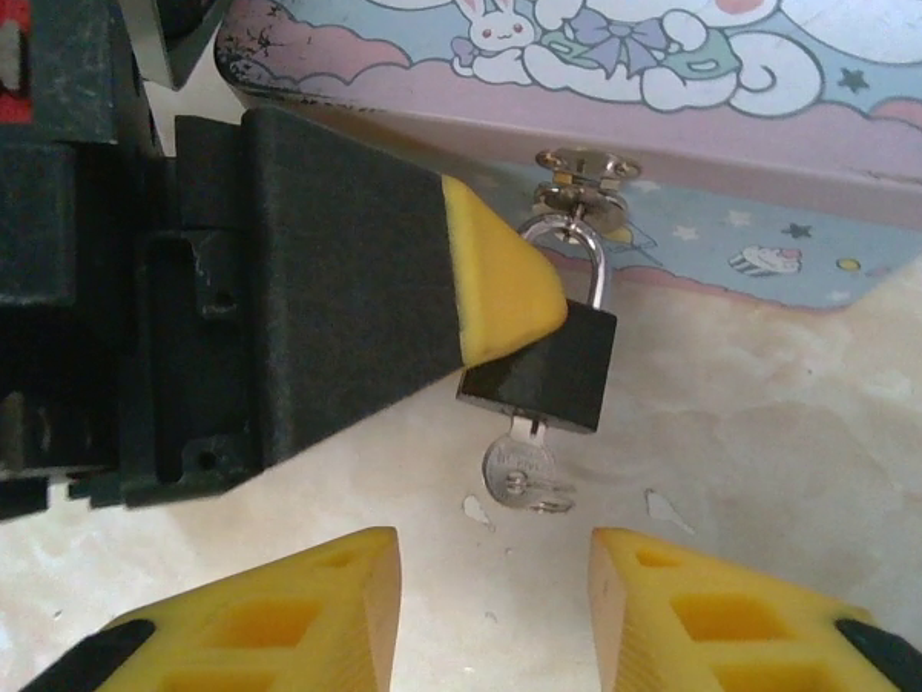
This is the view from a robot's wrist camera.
axial distance tip to the key at <520, 473>	1.5 inches
the blue tin at <798, 186> horizontal side vs hand	Right
Vertical fingertip aim correction toward the blue tin at <798, 186> (wrist cam)	Up
